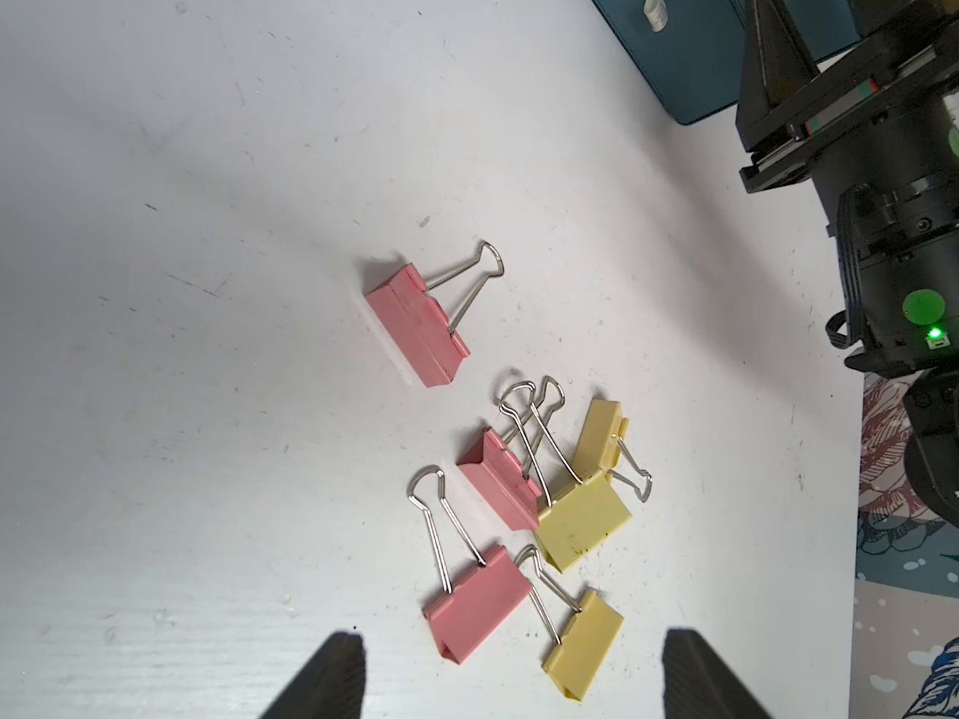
Gripper aimed at the pink clip at 410,313, within 2cm? Return JSON.
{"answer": false}
Robot self-check: advance 6cm in gripper direction; still short of the pink clip at 410,313? Return JSON.
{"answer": true}
